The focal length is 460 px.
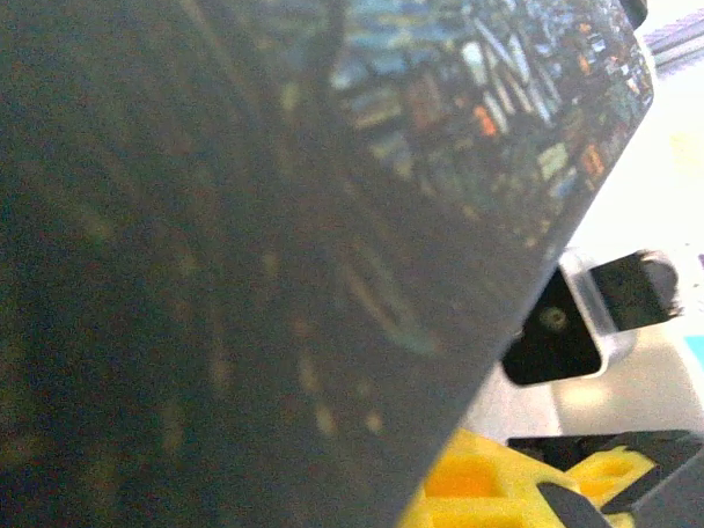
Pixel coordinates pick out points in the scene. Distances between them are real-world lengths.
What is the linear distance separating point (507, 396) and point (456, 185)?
0.562 ft

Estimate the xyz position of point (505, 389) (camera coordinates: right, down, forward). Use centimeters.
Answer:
(6.9, 5.7, 20.6)

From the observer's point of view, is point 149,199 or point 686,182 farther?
point 686,182

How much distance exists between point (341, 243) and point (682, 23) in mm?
810

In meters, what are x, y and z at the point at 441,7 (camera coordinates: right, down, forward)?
(0.013, -0.037, 0.065)

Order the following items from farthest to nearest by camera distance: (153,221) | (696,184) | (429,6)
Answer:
(696,184)
(429,6)
(153,221)

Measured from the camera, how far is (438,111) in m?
0.06

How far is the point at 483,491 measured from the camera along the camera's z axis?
68 mm

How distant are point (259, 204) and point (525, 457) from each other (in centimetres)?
5.7

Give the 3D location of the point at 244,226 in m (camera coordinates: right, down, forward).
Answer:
(-0.010, -0.004, 0.043)

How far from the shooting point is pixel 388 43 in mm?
57

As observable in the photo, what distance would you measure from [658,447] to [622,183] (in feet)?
1.19

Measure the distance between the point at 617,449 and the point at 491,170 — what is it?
0.09 metres

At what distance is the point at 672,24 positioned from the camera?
0.63m

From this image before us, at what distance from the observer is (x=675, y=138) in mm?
645

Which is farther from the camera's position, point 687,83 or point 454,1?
point 687,83

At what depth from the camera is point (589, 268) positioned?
0.15 meters

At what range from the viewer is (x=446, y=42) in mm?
65

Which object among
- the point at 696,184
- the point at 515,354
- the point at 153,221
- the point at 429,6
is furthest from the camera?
the point at 696,184

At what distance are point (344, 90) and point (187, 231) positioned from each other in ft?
0.08

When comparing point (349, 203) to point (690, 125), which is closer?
point (349, 203)

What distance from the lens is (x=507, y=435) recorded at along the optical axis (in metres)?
0.20

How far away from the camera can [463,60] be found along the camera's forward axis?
0.07 metres
